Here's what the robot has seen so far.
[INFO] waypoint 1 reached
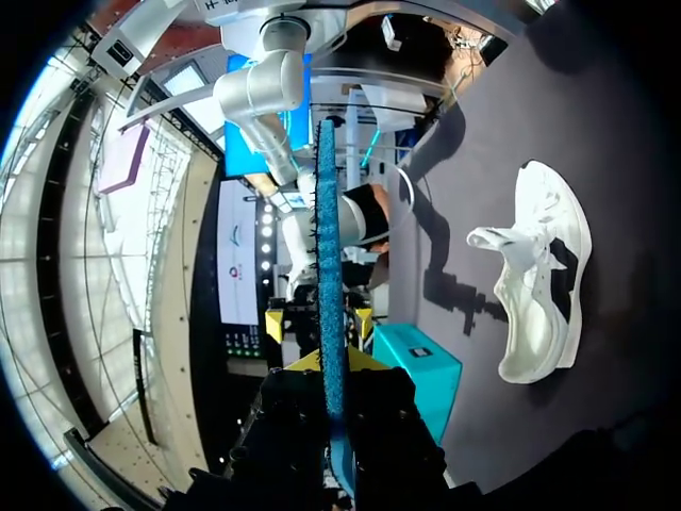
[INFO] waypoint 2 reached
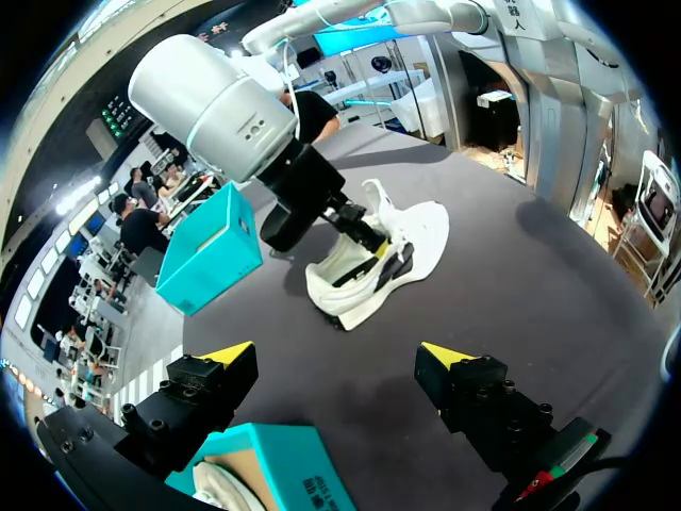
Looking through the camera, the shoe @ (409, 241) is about 0.35 meters away.
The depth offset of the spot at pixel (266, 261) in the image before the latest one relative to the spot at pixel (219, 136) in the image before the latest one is 3.04 meters.
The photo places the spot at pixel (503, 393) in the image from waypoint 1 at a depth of 0.28 meters.
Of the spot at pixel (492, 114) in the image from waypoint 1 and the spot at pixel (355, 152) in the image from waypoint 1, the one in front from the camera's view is the spot at pixel (492, 114) in the image from waypoint 1.
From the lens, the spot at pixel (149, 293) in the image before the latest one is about 4.19 meters away.
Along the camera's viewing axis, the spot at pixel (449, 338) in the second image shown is 0.29 meters out.
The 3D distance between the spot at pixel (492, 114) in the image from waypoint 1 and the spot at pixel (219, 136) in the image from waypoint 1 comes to 4.51 meters.
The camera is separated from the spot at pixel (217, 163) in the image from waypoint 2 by 0.18 meters.
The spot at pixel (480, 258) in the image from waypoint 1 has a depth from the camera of 0.40 meters.
